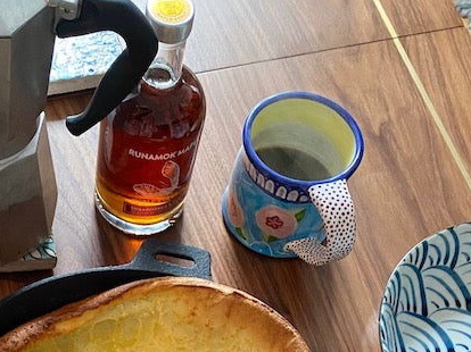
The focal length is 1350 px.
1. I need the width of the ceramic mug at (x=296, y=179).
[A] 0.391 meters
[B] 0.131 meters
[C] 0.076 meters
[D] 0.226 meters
[C]
